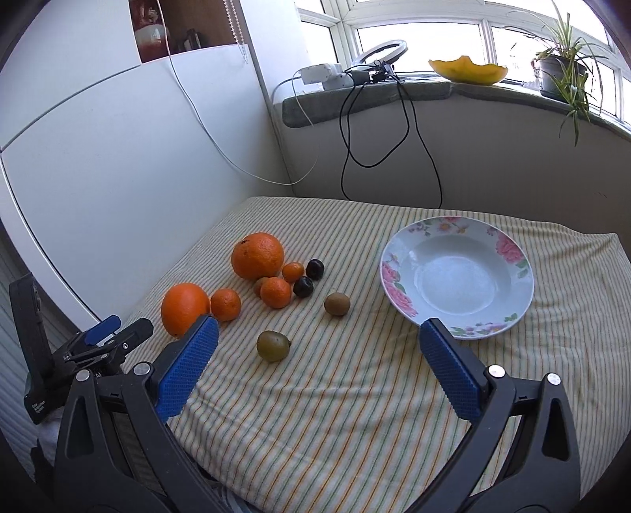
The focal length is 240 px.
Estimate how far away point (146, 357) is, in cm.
25.3
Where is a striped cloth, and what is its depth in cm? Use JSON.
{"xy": [351, 424], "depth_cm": 15.8}
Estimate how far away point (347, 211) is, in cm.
40.4
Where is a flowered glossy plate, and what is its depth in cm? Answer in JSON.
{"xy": [458, 271], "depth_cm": 24.9}
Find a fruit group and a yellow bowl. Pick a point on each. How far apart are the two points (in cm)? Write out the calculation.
Fruit group: pixel (257, 257), depth: about 30.0 cm
Yellow bowl: pixel (461, 70), depth: about 31.3 cm
Difference across the image: about 50.7 cm
Depth difference = 31.3 - 30.0 = 1.3 cm
Total distance = sqrt(difference across the image^2 + depth difference^2) = sqrt(50.7^2 + 1.3^2) = 50.7 cm
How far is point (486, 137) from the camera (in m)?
0.374
